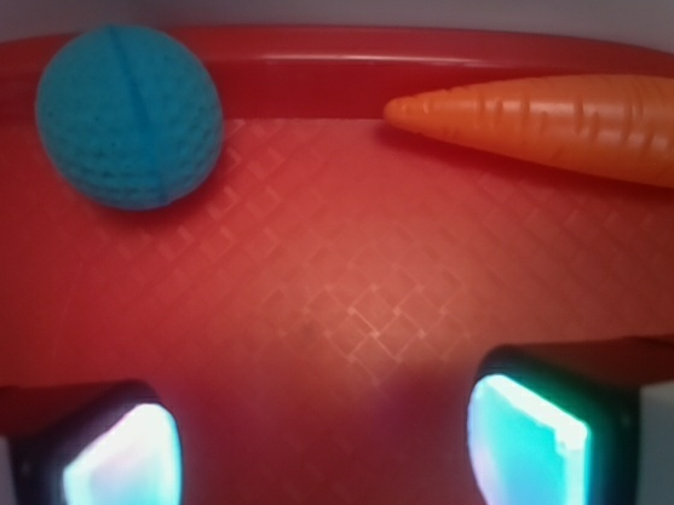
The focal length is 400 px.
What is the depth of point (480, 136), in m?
0.098
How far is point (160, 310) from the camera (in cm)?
10.0
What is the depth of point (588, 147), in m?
0.094
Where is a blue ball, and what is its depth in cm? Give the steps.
Position in the image: (131, 120)
Edges: (36, 117), (222, 117)
Apparent size = 222 - 36 = 186 px
True size ≈ 4.0 cm
Distance from the camera = focal length * true size / apparent size = 400 * 4.0 / 186 = 8.6 cm
